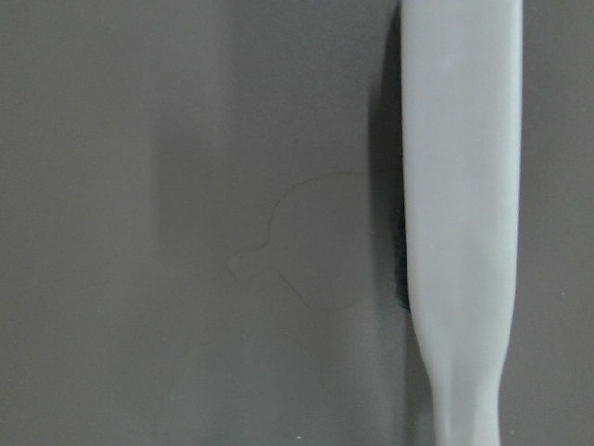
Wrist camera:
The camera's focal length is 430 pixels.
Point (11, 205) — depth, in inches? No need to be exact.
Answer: 9 inches.
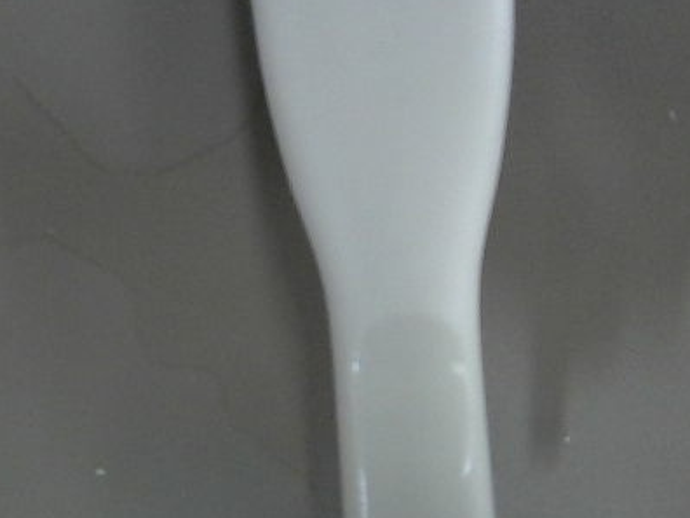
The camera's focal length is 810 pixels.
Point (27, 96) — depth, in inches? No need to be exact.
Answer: 7 inches.
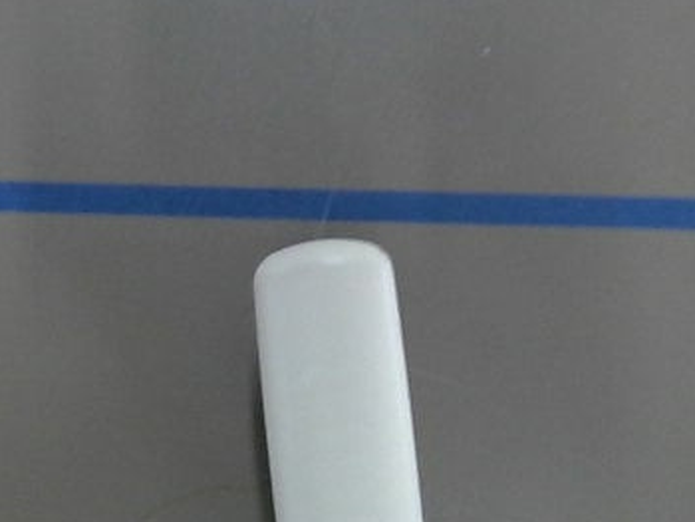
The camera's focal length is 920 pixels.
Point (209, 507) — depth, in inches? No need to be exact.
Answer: 12 inches.
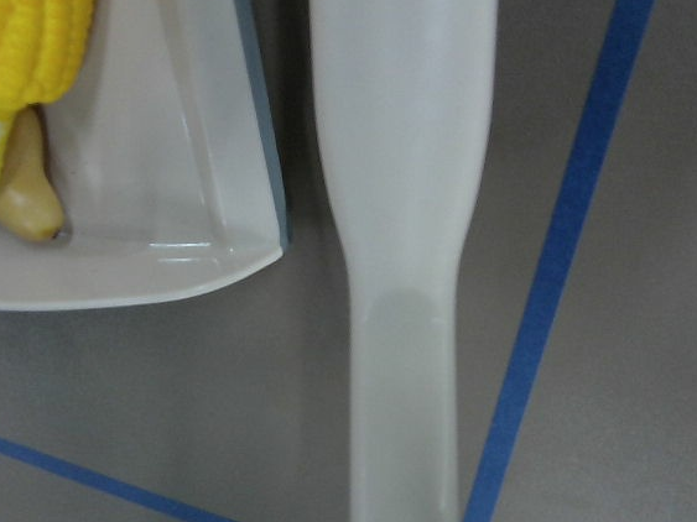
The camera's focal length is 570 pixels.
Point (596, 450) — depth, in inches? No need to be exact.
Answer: 8 inches.
